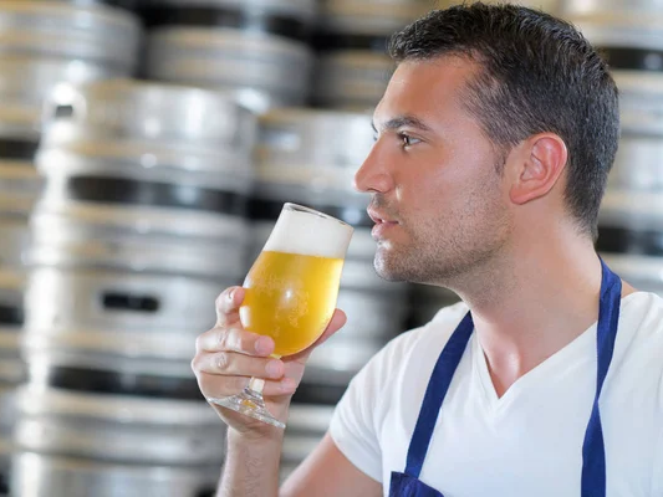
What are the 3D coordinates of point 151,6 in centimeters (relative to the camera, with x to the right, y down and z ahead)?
(-40, -53, 259)

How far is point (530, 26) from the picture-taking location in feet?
5.39

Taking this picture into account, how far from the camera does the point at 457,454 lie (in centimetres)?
158

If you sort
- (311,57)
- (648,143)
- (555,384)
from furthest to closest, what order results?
(311,57) > (648,143) > (555,384)

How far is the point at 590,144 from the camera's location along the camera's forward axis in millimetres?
1670

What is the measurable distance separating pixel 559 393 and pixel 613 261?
0.72 m

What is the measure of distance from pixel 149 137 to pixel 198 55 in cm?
33

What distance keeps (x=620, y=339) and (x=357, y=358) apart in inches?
36.0

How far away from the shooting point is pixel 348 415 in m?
1.77

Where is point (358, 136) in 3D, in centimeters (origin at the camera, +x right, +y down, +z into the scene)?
(5, -22, 231)

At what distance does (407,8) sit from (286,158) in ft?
1.61

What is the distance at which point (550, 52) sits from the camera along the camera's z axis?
5.36 feet

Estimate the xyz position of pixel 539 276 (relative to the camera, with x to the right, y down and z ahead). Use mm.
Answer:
(282, 38, 1605)

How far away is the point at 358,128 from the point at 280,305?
939 millimetres

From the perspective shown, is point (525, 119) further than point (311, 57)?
No

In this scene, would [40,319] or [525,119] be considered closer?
[525,119]

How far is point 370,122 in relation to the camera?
7.53 feet

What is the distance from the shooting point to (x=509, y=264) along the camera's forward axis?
161 cm

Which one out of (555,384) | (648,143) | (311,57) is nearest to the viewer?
(555,384)

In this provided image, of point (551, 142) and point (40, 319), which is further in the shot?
point (40, 319)

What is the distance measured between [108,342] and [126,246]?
188 millimetres

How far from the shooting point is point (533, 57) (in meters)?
1.63

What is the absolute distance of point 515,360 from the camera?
160 cm
